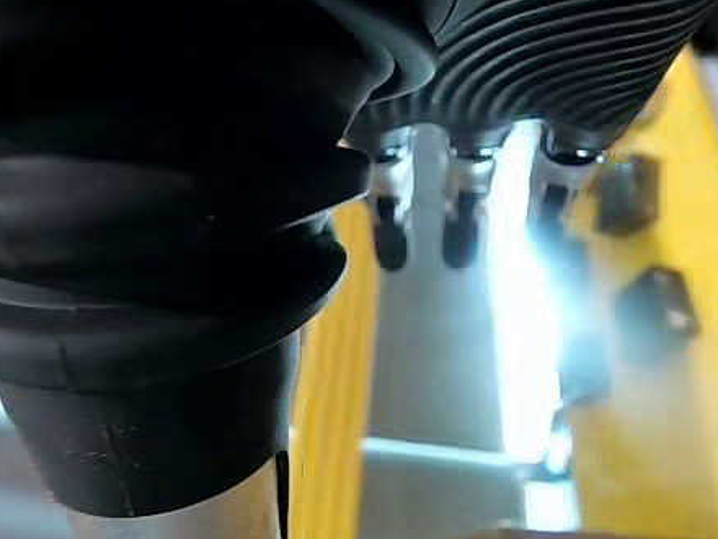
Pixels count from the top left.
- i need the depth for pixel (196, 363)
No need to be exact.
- 0.06 m
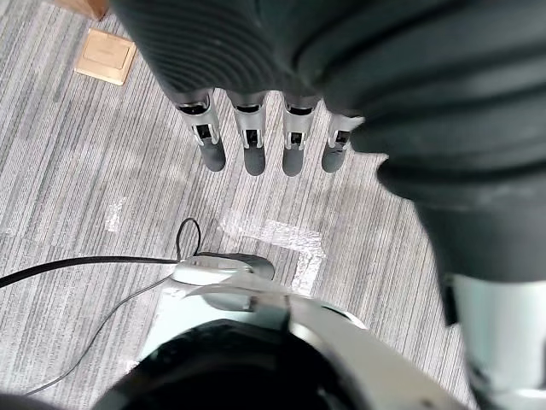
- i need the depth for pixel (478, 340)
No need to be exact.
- 0.07 m
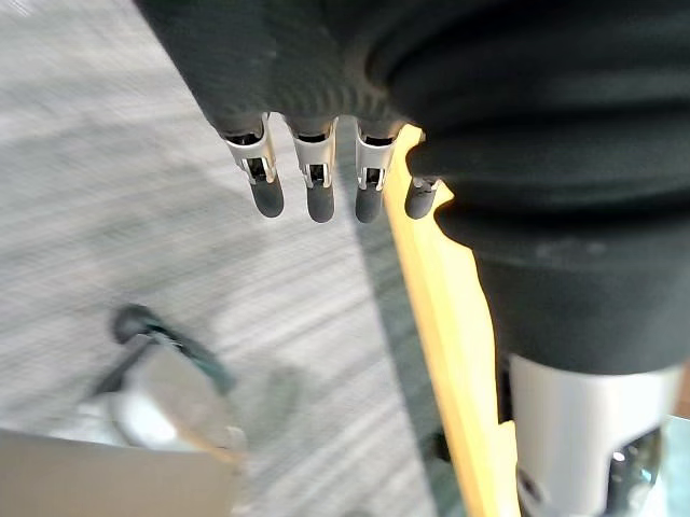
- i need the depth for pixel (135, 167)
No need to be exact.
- 0.43 m
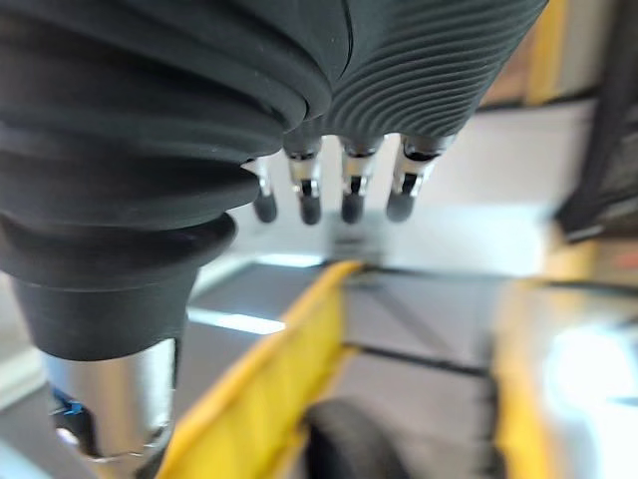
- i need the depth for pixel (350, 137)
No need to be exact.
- 0.11 m
